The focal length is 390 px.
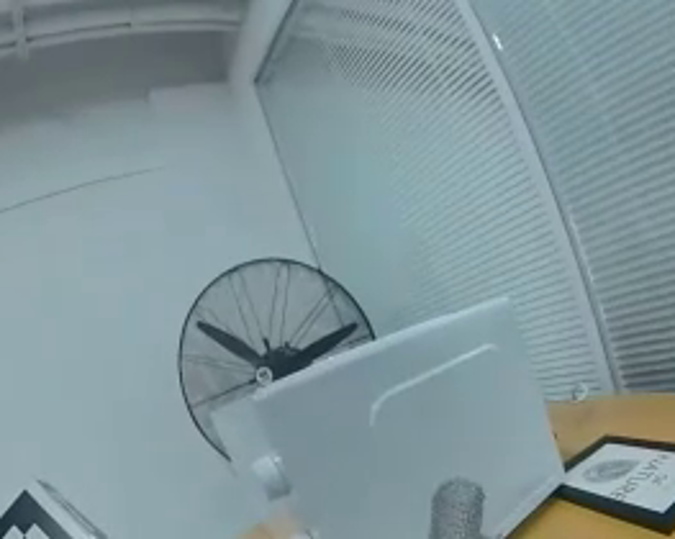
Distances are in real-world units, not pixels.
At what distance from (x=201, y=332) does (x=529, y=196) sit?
1168 mm

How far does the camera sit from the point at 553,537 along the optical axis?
0.28 metres

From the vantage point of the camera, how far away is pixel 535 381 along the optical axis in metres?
0.39

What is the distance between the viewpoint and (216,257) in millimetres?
1777

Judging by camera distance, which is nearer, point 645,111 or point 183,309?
point 645,111

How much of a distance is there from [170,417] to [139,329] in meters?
0.37

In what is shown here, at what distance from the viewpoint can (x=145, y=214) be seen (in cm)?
177.2

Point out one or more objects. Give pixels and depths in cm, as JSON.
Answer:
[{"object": "grey cloth", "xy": [455, 517], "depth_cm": 9.0}]

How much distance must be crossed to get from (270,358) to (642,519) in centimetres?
125.8

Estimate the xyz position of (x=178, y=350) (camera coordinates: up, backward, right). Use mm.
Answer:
(-297, -1592, -655)

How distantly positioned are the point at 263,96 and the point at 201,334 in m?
1.15

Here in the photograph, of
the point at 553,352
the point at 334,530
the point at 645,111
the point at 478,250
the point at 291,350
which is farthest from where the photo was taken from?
the point at 291,350

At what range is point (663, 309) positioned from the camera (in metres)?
0.59

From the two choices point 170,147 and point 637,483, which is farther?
point 170,147

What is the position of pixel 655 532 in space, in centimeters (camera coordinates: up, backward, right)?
(-22.4, -21.3, 28.1)

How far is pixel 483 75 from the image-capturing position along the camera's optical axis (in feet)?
2.92

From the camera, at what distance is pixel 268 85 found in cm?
186.2

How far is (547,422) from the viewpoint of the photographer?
37.3cm
